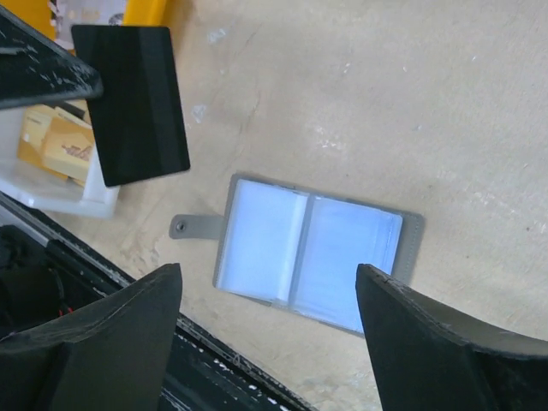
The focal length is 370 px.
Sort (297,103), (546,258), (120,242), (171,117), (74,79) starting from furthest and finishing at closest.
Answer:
(120,242), (297,103), (546,258), (171,117), (74,79)

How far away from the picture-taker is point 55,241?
1.352 feet

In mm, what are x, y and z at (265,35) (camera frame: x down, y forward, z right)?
(-144, 316, -7)

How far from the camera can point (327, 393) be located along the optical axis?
30.5cm

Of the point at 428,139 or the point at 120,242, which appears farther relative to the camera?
the point at 120,242

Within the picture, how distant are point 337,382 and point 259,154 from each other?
0.658ft

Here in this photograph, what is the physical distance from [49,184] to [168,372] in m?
0.218

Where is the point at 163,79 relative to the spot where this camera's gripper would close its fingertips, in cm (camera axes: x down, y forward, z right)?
(-10.0, 6.4, -6.1)

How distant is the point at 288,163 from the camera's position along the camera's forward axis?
0.311 m

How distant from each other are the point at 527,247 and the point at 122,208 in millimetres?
354

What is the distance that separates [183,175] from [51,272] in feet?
0.614

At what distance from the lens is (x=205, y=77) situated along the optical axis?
0.338 metres

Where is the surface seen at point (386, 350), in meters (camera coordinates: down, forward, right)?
(0.043, 0.109, 0.033)

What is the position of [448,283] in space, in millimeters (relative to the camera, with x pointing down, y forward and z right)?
(57, 269, 127)

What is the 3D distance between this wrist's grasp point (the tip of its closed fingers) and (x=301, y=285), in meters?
0.154

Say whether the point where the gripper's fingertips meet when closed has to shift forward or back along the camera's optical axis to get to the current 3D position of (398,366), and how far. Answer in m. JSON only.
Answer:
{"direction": "back", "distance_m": 0.048}

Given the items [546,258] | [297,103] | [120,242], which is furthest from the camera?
[120,242]

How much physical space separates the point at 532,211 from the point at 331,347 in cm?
17.7

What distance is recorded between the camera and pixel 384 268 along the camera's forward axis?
272 millimetres

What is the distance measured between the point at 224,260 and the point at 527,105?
9.69 inches

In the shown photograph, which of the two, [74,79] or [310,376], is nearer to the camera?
[74,79]

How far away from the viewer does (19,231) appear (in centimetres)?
42.7

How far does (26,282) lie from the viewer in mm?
363

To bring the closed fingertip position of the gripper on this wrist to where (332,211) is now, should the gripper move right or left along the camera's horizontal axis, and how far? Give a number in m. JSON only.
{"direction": "right", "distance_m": 0.047}

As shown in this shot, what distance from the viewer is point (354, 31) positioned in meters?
0.289

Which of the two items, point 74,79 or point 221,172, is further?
point 221,172

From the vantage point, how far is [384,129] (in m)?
0.282
